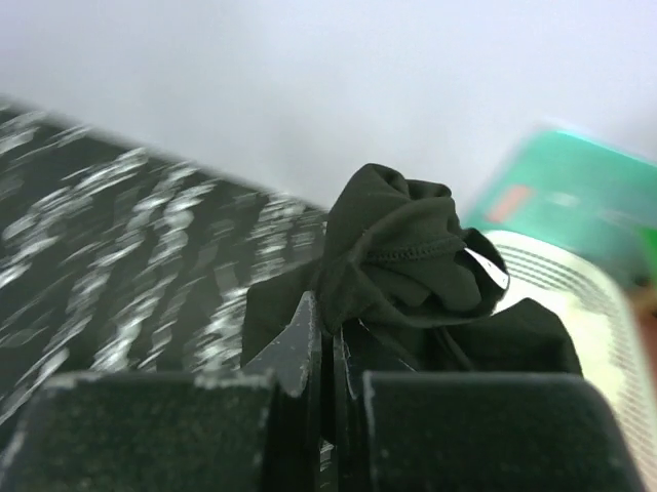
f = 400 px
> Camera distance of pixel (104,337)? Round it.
44 centimetres.
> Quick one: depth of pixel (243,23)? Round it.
44 centimetres.
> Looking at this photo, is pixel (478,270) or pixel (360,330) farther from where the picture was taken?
Pixel (478,270).
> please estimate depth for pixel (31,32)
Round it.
50 centimetres.
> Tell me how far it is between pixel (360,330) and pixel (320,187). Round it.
52 centimetres.
